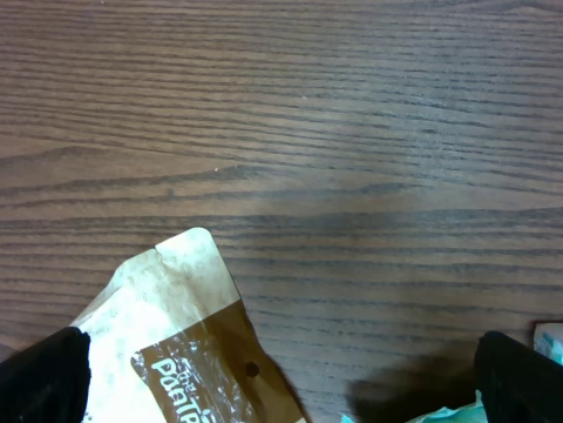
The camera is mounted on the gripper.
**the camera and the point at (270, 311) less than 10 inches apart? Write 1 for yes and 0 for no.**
1

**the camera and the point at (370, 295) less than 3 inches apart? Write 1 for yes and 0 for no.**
0

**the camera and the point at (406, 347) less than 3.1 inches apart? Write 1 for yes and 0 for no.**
0

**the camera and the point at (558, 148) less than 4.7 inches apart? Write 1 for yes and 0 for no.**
0

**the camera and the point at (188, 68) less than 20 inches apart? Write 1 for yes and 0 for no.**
1

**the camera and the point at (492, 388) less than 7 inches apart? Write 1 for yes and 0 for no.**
1

